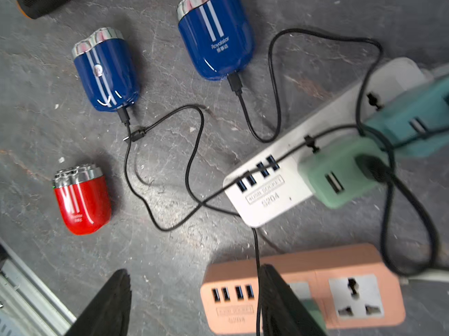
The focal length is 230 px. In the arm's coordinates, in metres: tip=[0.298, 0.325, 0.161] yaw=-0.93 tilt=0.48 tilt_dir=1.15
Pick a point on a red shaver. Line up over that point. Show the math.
Red shaver: pixel (81, 201)
Spot straight below the gripper: (227, 205)
Gap right in the picture ≈ -0.147 m
Gap up in the picture ≈ 0.001 m
Picture right, in the arm's axes = (cos(yaw), sin(yaw)) = (cos(-0.93), sin(-0.93)) = (0.598, -0.802)
Picture up, in the arm's axes = (-sin(yaw), cos(yaw)) = (0.802, 0.598)
Move = gap right × picture right + gap up × picture up = -0.147 × (0.598, -0.802) + 0.001 × (0.802, 0.598) = (-0.087, 0.118) m
Goal = tip + move = (0.298, 0.325) + (-0.087, 0.118) = (0.211, 0.443) m
Length of the move = √((-0.087)² + 0.118²) = 0.147 m
Lined up before moving (within 0.02 m)? 0.147 ≥ 0.02, so no
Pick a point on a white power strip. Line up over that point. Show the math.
White power strip: pixel (267, 190)
Spot straight below the gripper: (227, 205)
Gap right in the picture ≈ 0.036 m
Gap up in the picture ≈ 0.021 m
Picture right, in the arm's axes = (cos(yaw), sin(yaw)) = (cos(-0.93), sin(-0.93)) = (0.598, -0.802)
Picture up, in the arm's axes = (-sin(yaw), cos(yaw)) = (0.802, 0.598)
Move = gap right × picture right + gap up × picture up = 0.036 × (0.598, -0.802) + 0.021 × (0.802, 0.598) = (0.038, -0.016) m
Goal = tip + move = (0.298, 0.325) + (0.038, -0.016) = (0.336, 0.309) m
Length of the move = √(0.038² + (-0.016)²) = 0.041 m
Lined up before moving (within 0.02 m)? 0.041 ≥ 0.02, so no
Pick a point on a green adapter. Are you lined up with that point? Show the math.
Green adapter: pixel (339, 172)
Spot straight below the gripper: (227, 205)
Gap right in the picture ≈ 0.072 m
Gap up in the picture ≈ 0.041 m
Picture right, in the arm's axes = (cos(yaw), sin(yaw)) = (cos(-0.93), sin(-0.93)) = (0.598, -0.802)
Picture up, in the arm's axes = (-sin(yaw), cos(yaw)) = (0.802, 0.598)
Move = gap right × picture right + gap up × picture up = 0.072 × (0.598, -0.802) + 0.041 × (0.802, 0.598) = (0.076, -0.033) m
Goal = tip + move = (0.298, 0.325) + (0.076, -0.033) = (0.374, 0.292) m
Length of the move = √(0.076² + (-0.033)²) = 0.083 m
Lined up (within 0.02 m)? 0.083 ≥ 0.02, so no
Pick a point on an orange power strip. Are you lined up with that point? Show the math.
Orange power strip: pixel (307, 287)
Spot straight below the gripper: (227, 205)
Gap right in the picture ≈ 0.069 m
Gap up in the picture ≈ -0.054 m
Picture right, in the arm's axes = (cos(yaw), sin(yaw)) = (cos(-0.93), sin(-0.93)) = (0.598, -0.802)
Picture up, in the arm's axes = (-sin(yaw), cos(yaw)) = (0.802, 0.598)
Move = gap right × picture right + gap up × picture up = 0.069 × (0.598, -0.802) + (-0.054) × (0.802, 0.598) = (-0.002, -0.088) m
Goal = tip + move = (0.298, 0.325) + (-0.002, -0.088) = (0.296, 0.237) m
Length of the move = √((-0.002)² + (-0.088)²) = 0.088 m
Lined up (within 0.02 m)? 0.088 ≥ 0.02, so no
